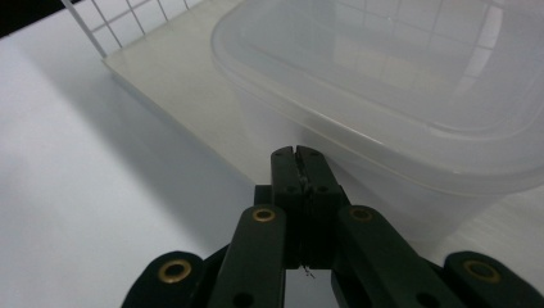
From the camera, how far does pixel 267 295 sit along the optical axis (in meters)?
0.048

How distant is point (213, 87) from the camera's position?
0.641ft

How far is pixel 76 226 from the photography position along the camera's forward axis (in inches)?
6.40

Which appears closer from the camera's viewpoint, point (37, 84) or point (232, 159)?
point (232, 159)

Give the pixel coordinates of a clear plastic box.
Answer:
(411,82)

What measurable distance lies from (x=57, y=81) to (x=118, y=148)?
0.120 m

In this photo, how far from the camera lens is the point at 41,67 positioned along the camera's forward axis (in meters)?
0.266

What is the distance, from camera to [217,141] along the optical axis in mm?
165

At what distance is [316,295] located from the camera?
0.127m

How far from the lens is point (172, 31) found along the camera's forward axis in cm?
24.7

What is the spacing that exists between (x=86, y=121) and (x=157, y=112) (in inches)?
2.26

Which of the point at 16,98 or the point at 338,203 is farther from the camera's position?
the point at 16,98

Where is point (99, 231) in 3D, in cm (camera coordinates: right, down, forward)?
(-9.9, 4.5, 15.9)

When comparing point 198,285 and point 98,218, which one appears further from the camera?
point 98,218

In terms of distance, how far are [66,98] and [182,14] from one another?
12.7cm

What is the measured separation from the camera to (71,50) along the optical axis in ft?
0.909

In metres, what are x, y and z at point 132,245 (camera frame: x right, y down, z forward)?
(-0.076, 0.050, 0.152)

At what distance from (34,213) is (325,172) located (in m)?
0.187
